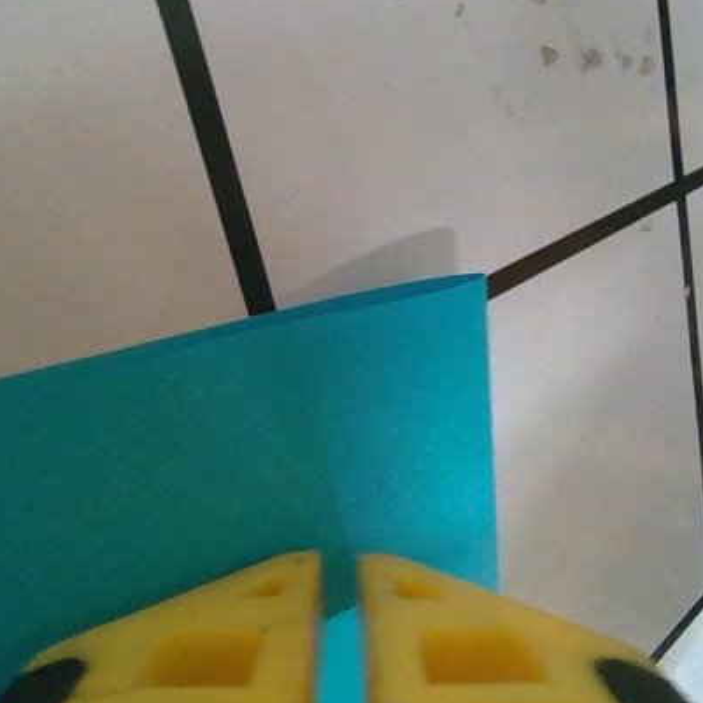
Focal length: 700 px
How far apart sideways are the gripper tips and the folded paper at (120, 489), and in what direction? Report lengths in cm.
2.3 centimeters to the left
